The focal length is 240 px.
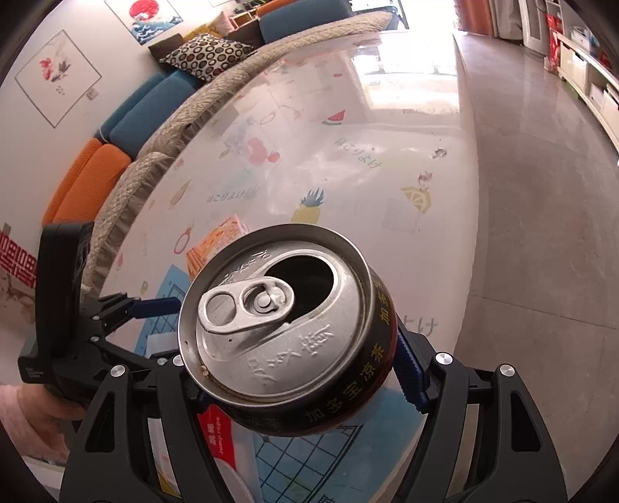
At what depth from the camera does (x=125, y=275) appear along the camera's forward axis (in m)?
0.366

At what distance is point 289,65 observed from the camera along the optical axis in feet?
1.900

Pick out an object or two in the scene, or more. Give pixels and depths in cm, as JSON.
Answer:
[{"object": "red can", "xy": [286, 333], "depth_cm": 6.6}, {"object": "table", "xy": [347, 163], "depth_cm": 25.8}]

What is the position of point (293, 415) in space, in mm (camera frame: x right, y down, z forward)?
(-6, 48, 58)

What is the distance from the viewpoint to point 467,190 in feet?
0.611

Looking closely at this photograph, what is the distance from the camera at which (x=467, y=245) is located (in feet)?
0.547

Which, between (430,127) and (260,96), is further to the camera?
(260,96)

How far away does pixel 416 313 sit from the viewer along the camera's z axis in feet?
0.526

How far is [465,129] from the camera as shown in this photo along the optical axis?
21.8 cm

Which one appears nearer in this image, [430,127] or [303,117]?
[430,127]

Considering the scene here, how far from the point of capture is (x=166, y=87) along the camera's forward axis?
117.4cm

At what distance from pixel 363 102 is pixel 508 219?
0.552 m

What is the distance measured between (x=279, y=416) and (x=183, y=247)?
311 millimetres

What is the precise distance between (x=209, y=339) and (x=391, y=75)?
18.87 inches

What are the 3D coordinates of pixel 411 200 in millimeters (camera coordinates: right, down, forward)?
(92, -49, 205)

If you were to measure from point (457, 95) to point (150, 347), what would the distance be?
22.42 inches

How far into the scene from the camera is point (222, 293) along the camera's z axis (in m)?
0.073
